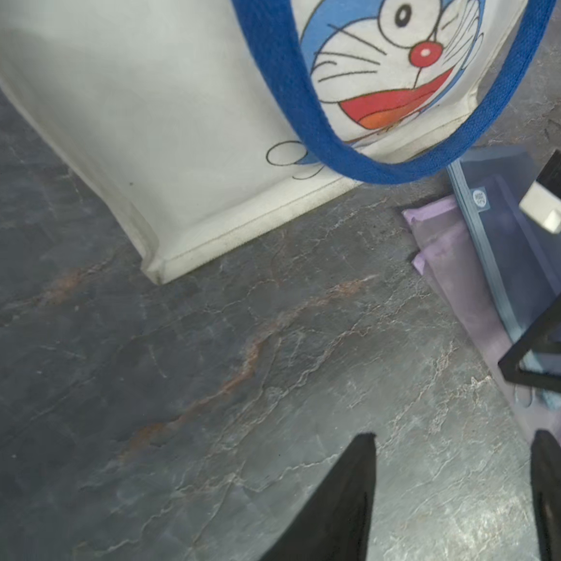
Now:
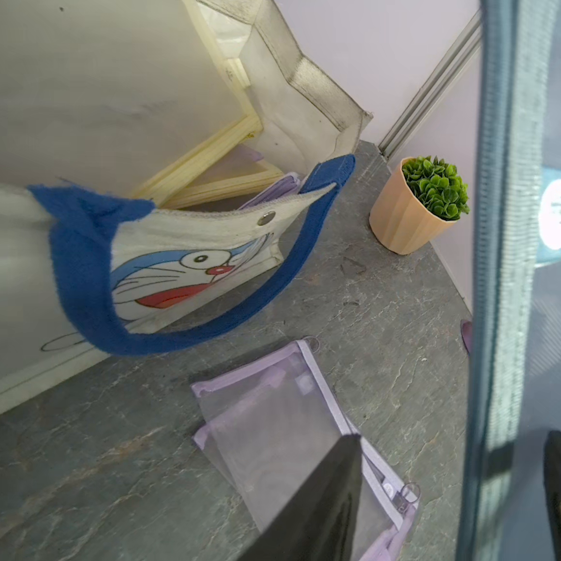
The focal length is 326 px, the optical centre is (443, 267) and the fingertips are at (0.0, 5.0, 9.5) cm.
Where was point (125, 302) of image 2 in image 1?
[328, 102]
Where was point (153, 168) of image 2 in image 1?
out of view
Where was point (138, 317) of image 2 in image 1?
[345, 134]
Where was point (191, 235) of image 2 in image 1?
out of view
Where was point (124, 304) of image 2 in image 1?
[328, 105]
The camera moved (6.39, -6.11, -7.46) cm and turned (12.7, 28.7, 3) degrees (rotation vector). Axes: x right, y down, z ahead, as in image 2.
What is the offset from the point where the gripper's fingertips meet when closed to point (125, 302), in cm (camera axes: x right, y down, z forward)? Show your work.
Same point in image 1: (328, 102)
Lens distortion: small
Corrected for the turn = (328, 102) rotated by (-12.7, -28.7, -3) degrees = (97, 154)
Parallax in y = 154 − 302 = -148 px
Pixels from centre = 154 − 267 = -113 px
Depth = (focal length × move down − pixels from centre × move ahead) / parallax = (326 × (-6.11) − (-113) × (-7.46)) / (-148) = (-1991.86 − 842.98) / (-148) = -2834.84 / (-148) = 19.2 cm
Right of the camera ≈ -18.9 cm
Down from the camera ≈ 1.9 cm
From the fingertips = (right, down, depth) − fingertips = (-18.9, 1.9, 19.2) − (0.0, 5.0, 9.5) = (-18.9, -3.1, 9.7) cm
Would the fingertips close on that exact spot? no
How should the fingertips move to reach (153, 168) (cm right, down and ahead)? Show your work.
Same point in image 1: out of view, so can't triangulate
Depth ≈ 21.9 cm
Right of the camera ≈ -19.6 cm
Down from the camera ≈ -6.3 cm
From the fingertips = (right, down, depth) − fingertips = (-19.6, -6.3, 21.9) − (0.0, 5.0, 9.5) = (-19.6, -11.3, 12.4) cm
Would the fingertips close on that exact spot? no
